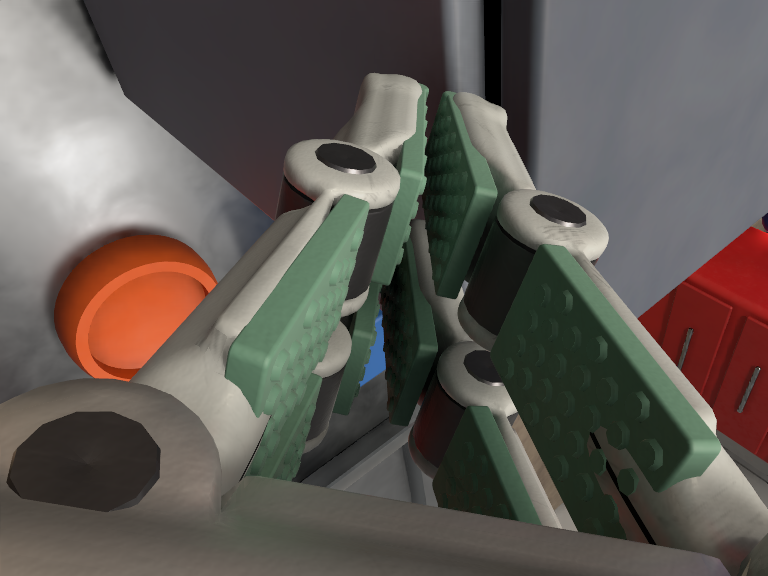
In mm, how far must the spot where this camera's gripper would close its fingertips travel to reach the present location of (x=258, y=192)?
161

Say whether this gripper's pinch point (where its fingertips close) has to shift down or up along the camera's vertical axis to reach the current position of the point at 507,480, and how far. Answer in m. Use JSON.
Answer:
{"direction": "down", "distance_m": 0.038}

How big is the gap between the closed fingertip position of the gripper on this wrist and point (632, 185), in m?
0.078

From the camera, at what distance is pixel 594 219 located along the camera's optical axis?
0.296 ft

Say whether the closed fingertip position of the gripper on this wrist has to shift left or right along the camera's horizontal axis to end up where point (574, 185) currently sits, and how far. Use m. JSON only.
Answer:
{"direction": "right", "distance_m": 0.042}

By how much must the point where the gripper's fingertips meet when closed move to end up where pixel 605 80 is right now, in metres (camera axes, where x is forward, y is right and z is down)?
(0.011, 0.045, -0.034)

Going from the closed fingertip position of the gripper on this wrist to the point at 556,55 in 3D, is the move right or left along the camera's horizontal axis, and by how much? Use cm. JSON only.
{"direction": "right", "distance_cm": 3.0}

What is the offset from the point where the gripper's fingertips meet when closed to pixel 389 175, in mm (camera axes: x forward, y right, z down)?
(-44, -3, -3)

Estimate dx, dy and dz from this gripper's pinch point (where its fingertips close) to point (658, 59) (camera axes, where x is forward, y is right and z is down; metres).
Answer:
(0.020, 0.061, -0.042)

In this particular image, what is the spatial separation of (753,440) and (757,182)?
142.99 inches

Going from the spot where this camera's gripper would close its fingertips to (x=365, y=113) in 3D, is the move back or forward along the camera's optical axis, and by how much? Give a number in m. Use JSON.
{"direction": "back", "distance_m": 0.022}

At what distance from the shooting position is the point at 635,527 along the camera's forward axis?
0.201 feet

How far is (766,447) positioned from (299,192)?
3840 millimetres

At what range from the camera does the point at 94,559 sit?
0.032m

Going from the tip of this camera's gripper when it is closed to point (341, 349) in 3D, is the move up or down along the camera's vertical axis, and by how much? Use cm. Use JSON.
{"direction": "down", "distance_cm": 2.1}

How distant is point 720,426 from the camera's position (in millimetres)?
3429

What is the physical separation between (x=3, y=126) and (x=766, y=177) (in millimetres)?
398

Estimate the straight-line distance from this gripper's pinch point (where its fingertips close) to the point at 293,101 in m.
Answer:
0.091

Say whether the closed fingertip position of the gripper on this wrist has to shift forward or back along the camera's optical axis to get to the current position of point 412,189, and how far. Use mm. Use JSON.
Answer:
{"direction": "back", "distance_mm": 37}

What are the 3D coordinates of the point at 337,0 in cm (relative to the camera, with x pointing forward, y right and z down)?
(15.1, -1.1, -6.8)
